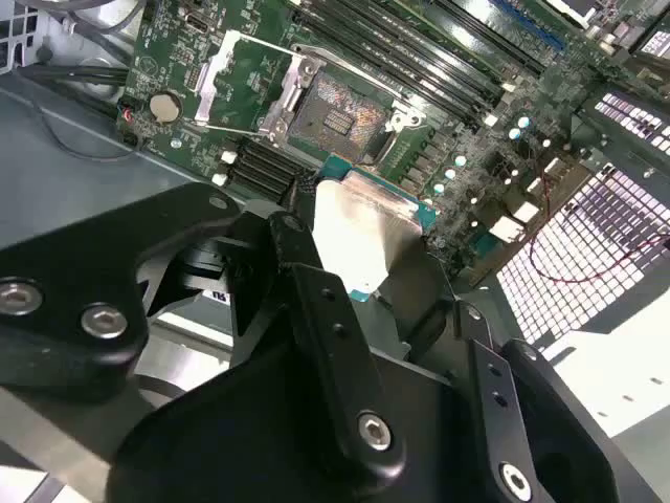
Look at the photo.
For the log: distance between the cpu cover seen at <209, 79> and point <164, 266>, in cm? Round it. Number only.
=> 19
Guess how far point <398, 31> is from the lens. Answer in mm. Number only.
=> 262
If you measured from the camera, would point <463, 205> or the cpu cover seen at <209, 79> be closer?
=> cpu cover seen at <209, 79>
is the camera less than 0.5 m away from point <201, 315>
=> Yes.
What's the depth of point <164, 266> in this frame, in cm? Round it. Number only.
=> 9
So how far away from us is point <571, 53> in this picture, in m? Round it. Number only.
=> 0.27
